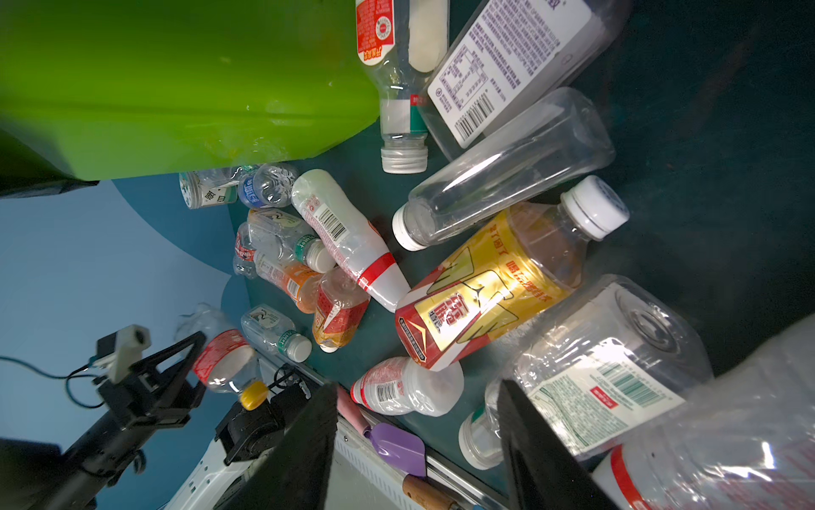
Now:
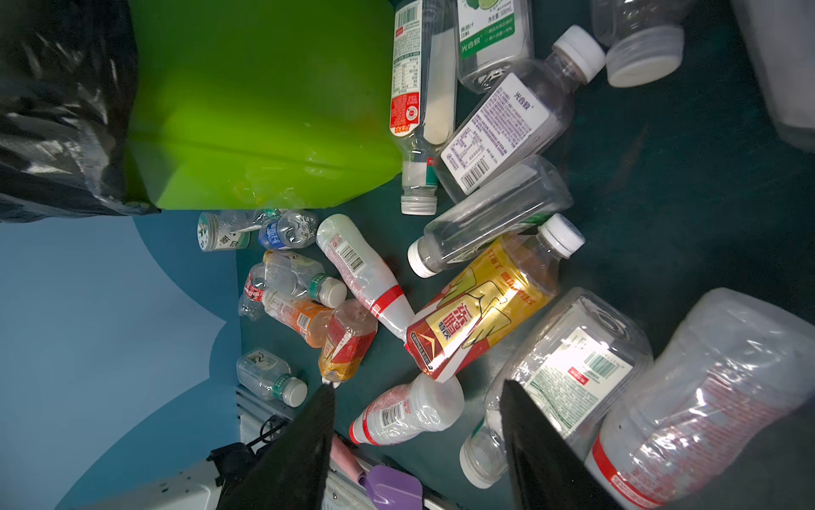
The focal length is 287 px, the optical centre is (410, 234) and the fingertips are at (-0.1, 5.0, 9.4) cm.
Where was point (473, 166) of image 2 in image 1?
[471, 106]
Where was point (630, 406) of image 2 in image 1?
[670, 434]
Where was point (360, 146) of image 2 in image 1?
[329, 83]
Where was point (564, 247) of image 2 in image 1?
[597, 227]
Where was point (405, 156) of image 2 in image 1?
[382, 93]
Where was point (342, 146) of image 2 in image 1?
[302, 87]
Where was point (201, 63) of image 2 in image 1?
out of view
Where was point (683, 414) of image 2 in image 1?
[752, 470]
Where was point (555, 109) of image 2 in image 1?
[602, 5]
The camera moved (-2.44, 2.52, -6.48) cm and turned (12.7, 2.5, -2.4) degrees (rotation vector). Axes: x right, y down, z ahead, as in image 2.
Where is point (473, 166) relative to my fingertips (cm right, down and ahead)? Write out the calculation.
Same point in image 1: (471, 106)
Lens distortion: small
Without the rotation = (471, 106) rotated by (-12.7, -2.5, 2.4) degrees = (458, 179)
Shift in x = 458 - 473 = -15 px
Pixels from centre = 458 - 410 = 48 px
Depth = (focal length * move right - pixels from centre * move ahead) / shift = (287 * (-2.44) - 48 * (-6.48)) / (-15) = (-700.28 - (-311.04)) / (-15) = -389.24 / (-15) = 25.9 cm
Right of the camera: about 5.6 cm
Down from the camera: about -5.7 cm
Offset = (right, down, depth) - fingertips = (5.6, -5.7, 25.9) - (-0.1, 5.0, 9.4) = (5.7, -10.7, 16.5) cm
Between the fingers? no
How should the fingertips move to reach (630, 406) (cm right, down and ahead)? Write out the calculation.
Same point in image 1: (670, 434)
Lens distortion: small
Without the rotation = (670, 434) rotated by (-12.7, -2.5, 2.4) degrees = (689, 549)
Shift in y = 549 - 406 = 143 px
Pixels from centre = 549 - 234 = 315 px
Depth = (focal length * move down - pixels from centre * move ahead) / shift = (287 * 2.52 - 315 * (-6.48)) / 143 = (723.24 - (-2041.2)) / 143 = 2764.44 / 143 = 19.3 cm
Right of the camera: about 14.8 cm
Down from the camera: about 10.9 cm
Offset = (right, down, depth) - fingertips = (14.8, 10.9, 19.3) - (-0.1, 5.0, 9.4) = (14.9, 5.9, 9.9) cm
Between the fingers? no
